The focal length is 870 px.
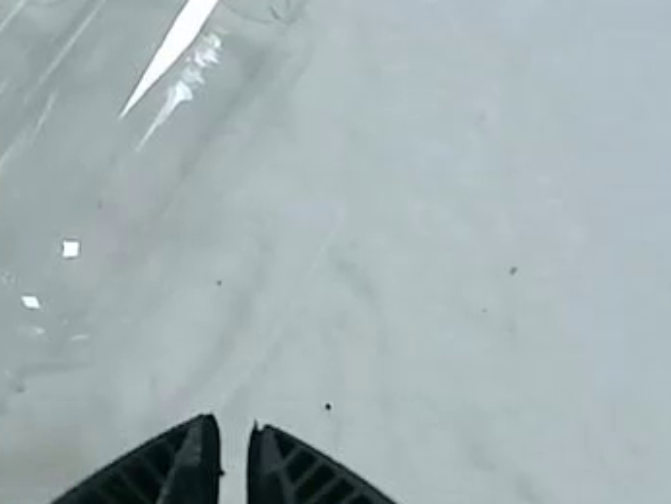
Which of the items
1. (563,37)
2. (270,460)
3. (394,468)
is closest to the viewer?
(270,460)

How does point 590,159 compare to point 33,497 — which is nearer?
point 33,497

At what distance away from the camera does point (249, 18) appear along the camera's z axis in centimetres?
20.5

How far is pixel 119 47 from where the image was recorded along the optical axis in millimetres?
195

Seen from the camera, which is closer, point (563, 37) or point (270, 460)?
point (270, 460)

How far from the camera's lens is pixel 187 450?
0.122 m

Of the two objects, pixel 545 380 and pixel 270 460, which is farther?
pixel 545 380

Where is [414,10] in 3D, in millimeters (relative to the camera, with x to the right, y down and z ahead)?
(19, -58, 216)

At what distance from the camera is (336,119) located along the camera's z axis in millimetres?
199

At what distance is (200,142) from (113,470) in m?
0.091

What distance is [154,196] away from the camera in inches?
7.15

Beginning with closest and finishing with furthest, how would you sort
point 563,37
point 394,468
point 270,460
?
point 270,460, point 394,468, point 563,37

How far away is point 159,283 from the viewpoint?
17.4 cm

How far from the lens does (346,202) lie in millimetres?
190

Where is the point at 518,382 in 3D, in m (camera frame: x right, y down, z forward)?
(0.037, 0.027, 0.180)

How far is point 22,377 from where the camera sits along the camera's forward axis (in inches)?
6.28

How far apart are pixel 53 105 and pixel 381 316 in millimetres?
83

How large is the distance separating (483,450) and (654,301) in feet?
0.175

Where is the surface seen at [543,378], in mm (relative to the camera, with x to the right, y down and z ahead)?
(43, 26, 182)

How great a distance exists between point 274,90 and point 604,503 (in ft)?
0.365

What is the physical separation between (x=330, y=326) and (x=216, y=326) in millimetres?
23

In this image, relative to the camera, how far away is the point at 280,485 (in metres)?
0.116
